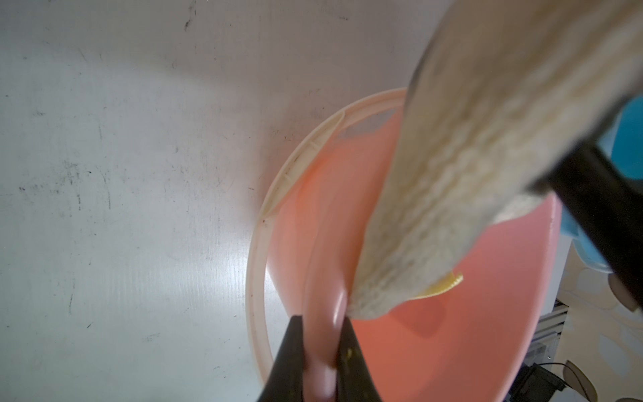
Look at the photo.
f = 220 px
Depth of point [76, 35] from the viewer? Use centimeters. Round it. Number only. 18
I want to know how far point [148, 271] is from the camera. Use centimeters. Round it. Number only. 24
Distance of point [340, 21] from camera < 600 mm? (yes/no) yes
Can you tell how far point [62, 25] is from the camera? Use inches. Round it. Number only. 7
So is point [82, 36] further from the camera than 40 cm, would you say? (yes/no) no
